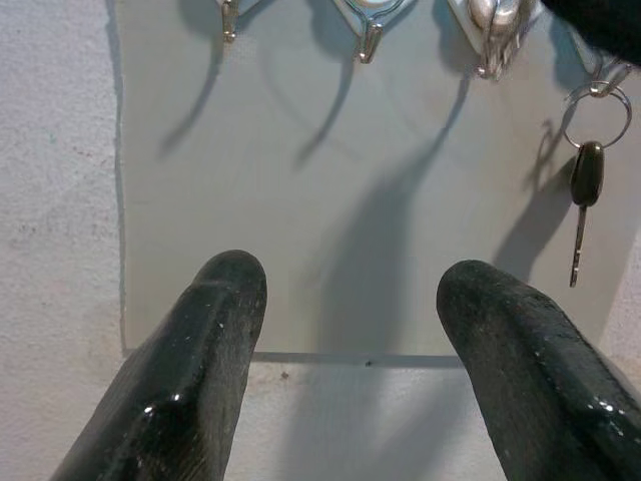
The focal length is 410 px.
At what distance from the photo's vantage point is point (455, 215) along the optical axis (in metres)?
0.24

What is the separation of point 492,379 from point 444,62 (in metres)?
0.18

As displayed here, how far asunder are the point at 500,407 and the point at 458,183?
17.1 centimetres

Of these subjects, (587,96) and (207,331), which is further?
(587,96)

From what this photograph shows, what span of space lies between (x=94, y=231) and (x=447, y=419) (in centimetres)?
26.1

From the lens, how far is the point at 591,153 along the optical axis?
21.0cm

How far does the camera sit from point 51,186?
0.21 metres

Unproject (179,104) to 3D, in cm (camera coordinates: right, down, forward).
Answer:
(-7.2, -6.7, 20.2)

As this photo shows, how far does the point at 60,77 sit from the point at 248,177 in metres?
0.10

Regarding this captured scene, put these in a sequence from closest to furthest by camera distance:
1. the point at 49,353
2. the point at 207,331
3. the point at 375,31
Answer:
1. the point at 207,331
2. the point at 375,31
3. the point at 49,353

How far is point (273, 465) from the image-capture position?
0.947 ft

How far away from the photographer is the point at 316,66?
0.20 meters

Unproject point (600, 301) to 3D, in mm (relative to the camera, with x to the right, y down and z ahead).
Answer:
(181, 40, 267)

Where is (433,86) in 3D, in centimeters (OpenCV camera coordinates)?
(5.7, -8.0, 21.3)

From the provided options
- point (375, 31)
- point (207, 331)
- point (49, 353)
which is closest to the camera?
point (207, 331)

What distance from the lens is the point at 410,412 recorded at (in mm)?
287

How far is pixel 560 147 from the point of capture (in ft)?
0.75

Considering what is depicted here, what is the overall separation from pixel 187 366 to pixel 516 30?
0.22 m

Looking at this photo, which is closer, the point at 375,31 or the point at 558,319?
the point at 558,319

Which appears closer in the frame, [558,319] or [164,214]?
[558,319]

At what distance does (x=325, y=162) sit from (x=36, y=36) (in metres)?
0.15

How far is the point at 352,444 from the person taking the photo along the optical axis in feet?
0.95

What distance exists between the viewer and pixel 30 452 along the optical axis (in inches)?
10.35
